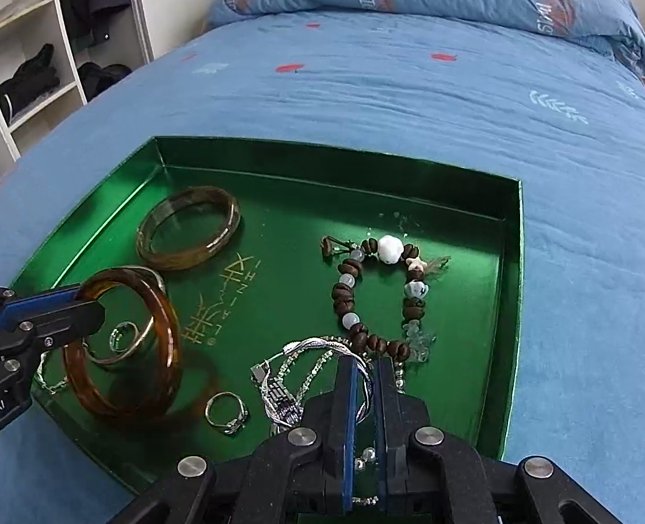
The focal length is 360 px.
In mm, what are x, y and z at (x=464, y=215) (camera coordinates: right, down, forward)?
(89, -30, 211)

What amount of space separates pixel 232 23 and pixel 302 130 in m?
1.073

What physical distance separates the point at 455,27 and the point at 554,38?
1.137ft

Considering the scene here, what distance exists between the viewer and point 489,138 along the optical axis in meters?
0.296

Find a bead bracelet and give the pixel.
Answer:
[350,295]

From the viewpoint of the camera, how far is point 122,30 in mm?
1112

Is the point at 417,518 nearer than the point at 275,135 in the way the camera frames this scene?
Yes

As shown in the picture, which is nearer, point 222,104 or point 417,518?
point 417,518

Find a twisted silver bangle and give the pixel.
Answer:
[321,344]

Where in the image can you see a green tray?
(510, 295)

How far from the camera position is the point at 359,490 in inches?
4.57

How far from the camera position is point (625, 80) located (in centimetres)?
53.5

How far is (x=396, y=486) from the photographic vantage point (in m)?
0.062

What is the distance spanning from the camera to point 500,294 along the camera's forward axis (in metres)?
0.167

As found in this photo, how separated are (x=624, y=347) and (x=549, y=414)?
0.224 feet

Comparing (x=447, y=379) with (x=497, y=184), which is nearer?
(x=447, y=379)

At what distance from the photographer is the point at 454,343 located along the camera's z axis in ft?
0.512

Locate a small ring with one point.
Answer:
(226,413)

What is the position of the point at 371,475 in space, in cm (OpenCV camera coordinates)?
(1.7, 8.3, 11.9)

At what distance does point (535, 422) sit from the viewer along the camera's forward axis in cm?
12.5

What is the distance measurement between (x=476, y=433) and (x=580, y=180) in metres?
0.247
